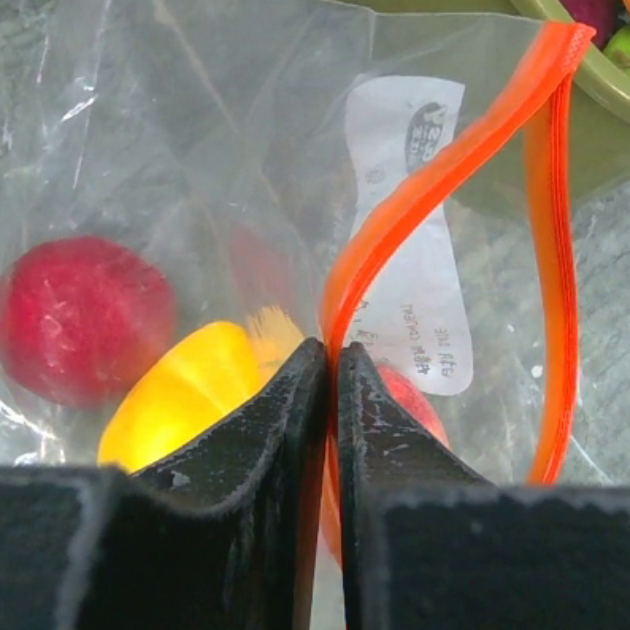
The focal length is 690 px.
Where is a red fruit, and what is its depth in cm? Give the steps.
Location: (81, 316)
Edge pixels: (19, 385), (138, 255)
Size in the image = √((138 - 19)² + (385 - 255)²) = 176 px
Actual size ≈ 7.4 cm
Distance = focal length · actual size / size in the image = 690 · 7.4 / 176 = 29.0 cm
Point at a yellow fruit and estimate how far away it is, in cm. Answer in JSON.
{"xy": [181, 387], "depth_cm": 27.5}
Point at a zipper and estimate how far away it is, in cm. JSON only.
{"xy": [435, 181], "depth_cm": 13.8}
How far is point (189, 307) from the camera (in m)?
0.347
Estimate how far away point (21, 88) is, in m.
0.356
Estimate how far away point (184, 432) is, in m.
0.261
